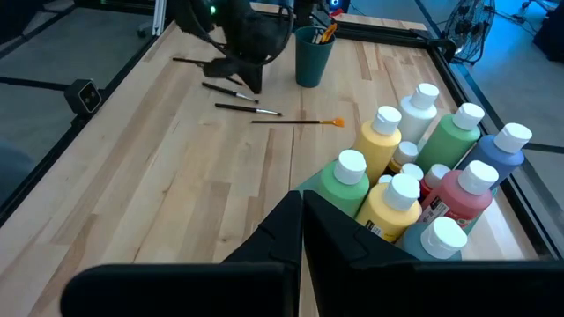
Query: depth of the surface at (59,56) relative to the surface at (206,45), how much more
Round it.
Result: 136 cm
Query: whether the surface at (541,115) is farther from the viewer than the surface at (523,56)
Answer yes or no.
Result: no
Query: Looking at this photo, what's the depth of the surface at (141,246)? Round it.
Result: 36 cm
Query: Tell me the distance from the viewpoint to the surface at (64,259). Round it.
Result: 34 cm
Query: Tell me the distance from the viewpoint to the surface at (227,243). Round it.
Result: 37 cm
